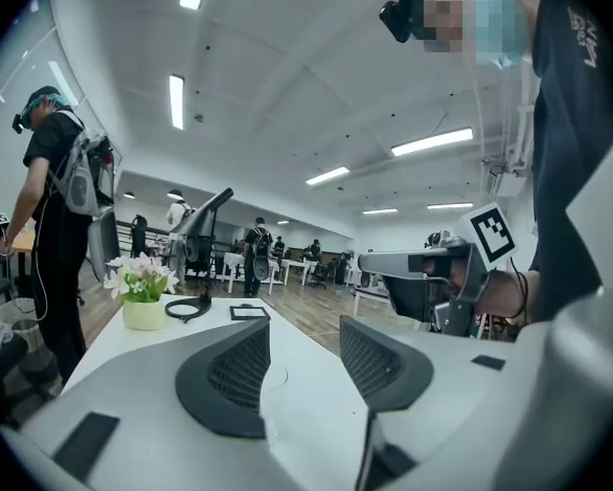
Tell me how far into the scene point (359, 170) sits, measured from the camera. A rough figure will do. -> 13 feet
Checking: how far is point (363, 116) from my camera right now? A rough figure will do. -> 8 feet
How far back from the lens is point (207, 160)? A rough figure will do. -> 11 feet
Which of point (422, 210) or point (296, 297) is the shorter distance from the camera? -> Point (296, 297)
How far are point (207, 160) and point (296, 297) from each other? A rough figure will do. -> 13 feet
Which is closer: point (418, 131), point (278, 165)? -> Point (418, 131)
